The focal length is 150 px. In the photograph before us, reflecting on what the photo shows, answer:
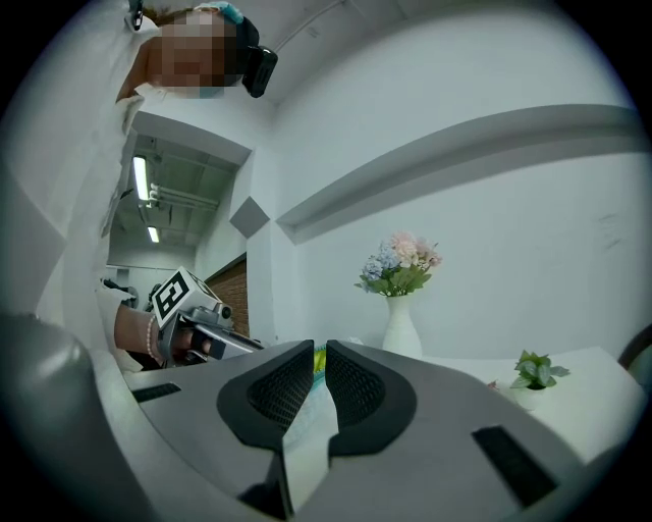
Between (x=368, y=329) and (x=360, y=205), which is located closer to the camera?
(x=368, y=329)

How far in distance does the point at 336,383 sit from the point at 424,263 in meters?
0.327

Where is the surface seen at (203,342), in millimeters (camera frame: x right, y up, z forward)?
(-133, -86, 136)

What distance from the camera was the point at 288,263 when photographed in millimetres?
963

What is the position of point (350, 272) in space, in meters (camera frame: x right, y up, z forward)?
(0.137, -0.039, 0.737)

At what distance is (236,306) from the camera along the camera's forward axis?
1741mm

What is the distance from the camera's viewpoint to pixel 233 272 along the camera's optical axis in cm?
184.2

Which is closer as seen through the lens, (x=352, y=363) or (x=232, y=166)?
(x=352, y=363)

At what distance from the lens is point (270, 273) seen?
0.879m

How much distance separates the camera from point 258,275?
3.224 ft

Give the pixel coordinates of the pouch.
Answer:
[318,358]

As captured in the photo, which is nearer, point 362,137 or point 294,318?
point 362,137

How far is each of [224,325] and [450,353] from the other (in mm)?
700

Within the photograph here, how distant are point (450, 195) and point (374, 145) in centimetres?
36.4

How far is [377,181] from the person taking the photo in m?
0.659

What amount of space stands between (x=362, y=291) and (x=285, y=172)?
88.3cm

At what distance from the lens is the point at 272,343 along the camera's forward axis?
0.818 meters

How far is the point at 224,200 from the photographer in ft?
7.020
